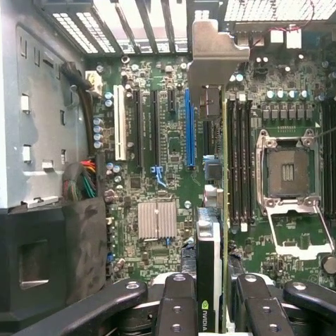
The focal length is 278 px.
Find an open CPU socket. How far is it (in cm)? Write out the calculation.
Position in the image: (286, 169)
Edge pixels: (282, 137), (300, 258)
Span in pixels = sqrt((300 - 282)^2 + (258 - 137)^2) = 122 px
Real span: about 13.8 cm
Distance = focal length * real span / span in pixels = 278 * 13.8 / 122 = 31.4 cm
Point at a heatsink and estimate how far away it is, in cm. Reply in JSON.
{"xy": [156, 217], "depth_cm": 32.8}
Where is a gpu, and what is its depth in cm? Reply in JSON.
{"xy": [209, 246], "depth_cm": 12.1}
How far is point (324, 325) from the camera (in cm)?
9.1
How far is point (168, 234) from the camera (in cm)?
32.8
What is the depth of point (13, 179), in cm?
19.3
